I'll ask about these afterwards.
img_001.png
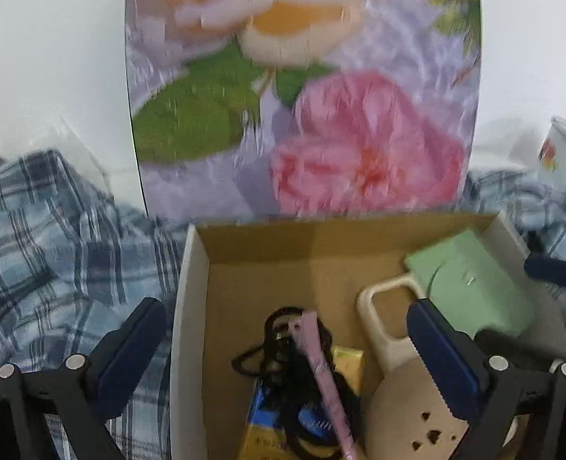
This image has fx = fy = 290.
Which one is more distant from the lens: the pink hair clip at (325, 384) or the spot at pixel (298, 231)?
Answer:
the spot at pixel (298, 231)
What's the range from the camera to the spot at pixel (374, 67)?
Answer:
187 millimeters
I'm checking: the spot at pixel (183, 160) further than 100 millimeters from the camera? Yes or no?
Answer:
yes
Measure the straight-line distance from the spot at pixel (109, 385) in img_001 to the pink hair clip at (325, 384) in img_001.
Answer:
93 millimeters
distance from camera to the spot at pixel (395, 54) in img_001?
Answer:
181 millimeters
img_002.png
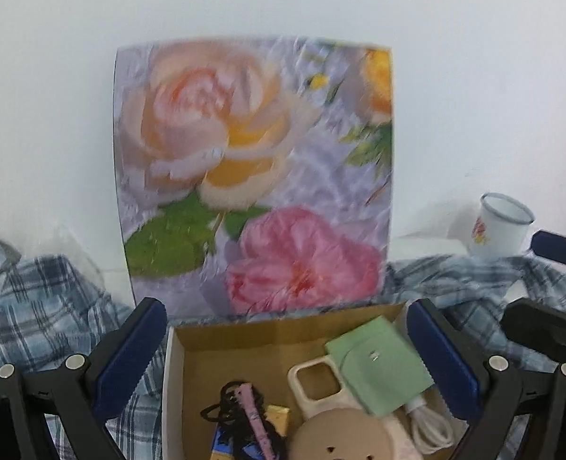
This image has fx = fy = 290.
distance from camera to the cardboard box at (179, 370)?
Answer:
233 millimeters
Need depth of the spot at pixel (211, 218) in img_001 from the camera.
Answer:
240 millimeters
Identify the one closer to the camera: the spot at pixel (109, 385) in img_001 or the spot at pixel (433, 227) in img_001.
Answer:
the spot at pixel (109, 385) in img_001
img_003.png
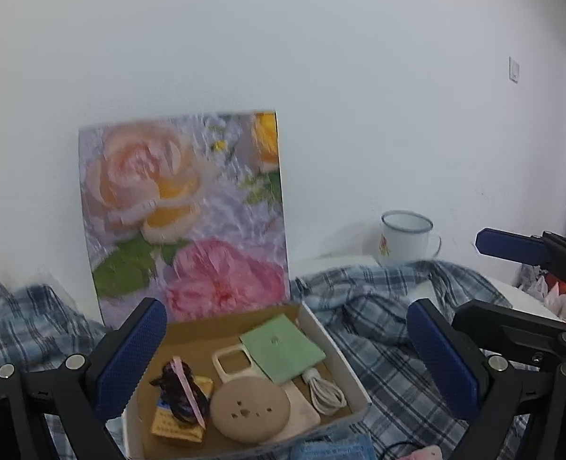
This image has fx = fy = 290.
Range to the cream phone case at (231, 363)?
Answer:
332 millimeters
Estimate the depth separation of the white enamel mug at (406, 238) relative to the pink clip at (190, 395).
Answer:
255 millimeters
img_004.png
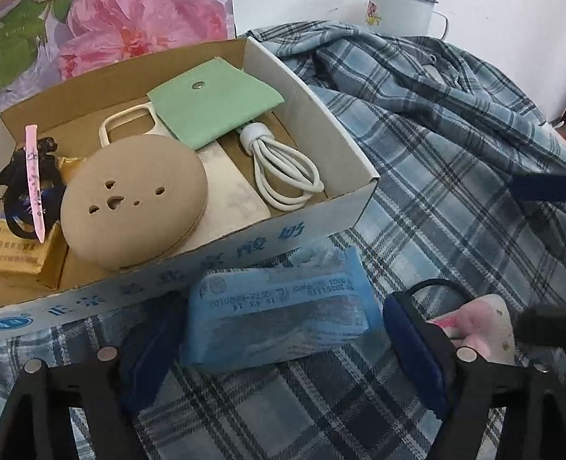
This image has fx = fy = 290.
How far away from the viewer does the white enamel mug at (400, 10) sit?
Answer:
287 millimeters
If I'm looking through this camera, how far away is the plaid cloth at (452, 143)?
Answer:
182 millimeters
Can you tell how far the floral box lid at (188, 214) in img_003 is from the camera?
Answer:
391 millimeters
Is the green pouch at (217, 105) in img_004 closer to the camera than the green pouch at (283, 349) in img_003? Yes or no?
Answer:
yes
